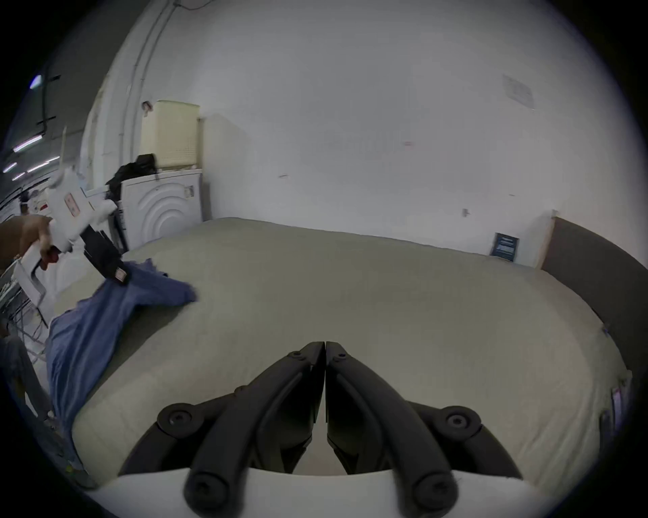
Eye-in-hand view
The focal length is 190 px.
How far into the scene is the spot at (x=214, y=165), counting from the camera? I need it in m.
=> 1.088
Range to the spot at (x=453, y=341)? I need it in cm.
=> 28.0
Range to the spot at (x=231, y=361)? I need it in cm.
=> 23.8
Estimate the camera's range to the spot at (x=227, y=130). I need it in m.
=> 0.966
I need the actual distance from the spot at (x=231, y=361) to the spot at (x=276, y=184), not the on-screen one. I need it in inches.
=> 38.3
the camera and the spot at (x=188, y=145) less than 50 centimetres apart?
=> No.
